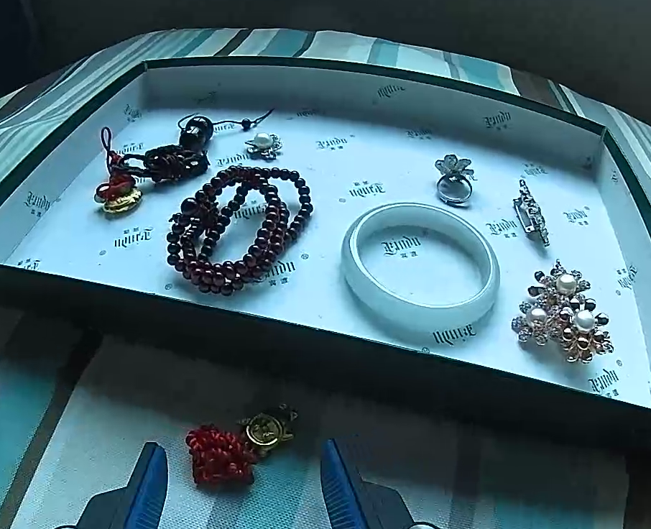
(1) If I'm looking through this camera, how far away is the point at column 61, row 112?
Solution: Approximately 34.6cm.
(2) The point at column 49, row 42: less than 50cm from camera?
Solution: No.
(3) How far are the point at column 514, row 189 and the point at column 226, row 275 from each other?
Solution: Approximately 17.2cm.
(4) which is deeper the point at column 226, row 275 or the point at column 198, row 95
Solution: The point at column 198, row 95.
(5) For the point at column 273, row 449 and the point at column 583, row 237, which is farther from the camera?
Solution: The point at column 583, row 237.
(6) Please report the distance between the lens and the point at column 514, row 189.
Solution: Approximately 23.9cm.
